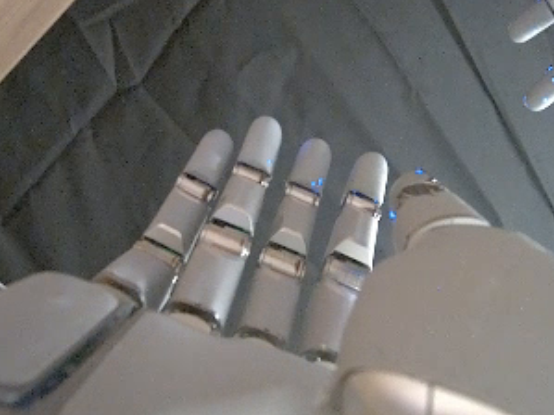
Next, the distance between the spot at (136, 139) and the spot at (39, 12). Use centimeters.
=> 19.7 centimeters
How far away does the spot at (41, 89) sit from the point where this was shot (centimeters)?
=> 58.2 centimeters
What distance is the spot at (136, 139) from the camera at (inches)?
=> 24.3 inches
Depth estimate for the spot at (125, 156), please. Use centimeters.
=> 62.2 centimeters
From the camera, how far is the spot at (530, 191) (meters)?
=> 0.684 meters
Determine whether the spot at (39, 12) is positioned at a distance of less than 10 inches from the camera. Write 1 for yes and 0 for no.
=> 0
